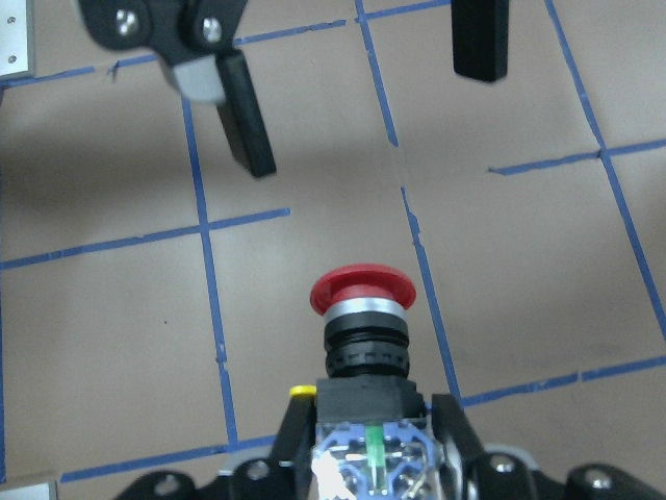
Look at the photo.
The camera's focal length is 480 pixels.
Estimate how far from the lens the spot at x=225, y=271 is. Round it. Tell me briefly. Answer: Depth: 55 centimetres.
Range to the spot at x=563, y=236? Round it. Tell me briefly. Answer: Looks like 55 centimetres.
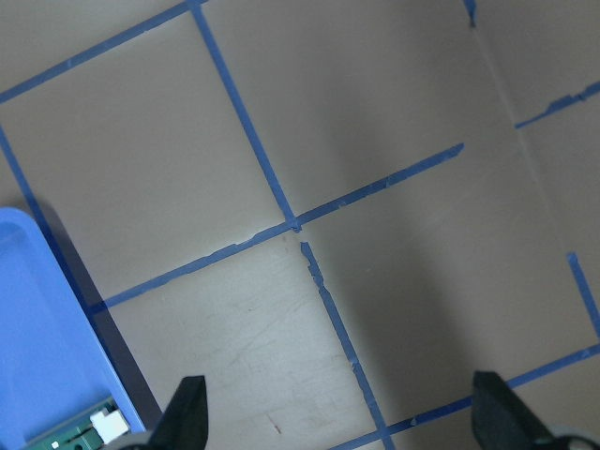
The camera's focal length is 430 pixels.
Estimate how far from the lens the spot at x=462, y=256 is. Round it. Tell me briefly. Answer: Depth: 43 centimetres.
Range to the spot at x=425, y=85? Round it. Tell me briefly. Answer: Looks like 42 centimetres.
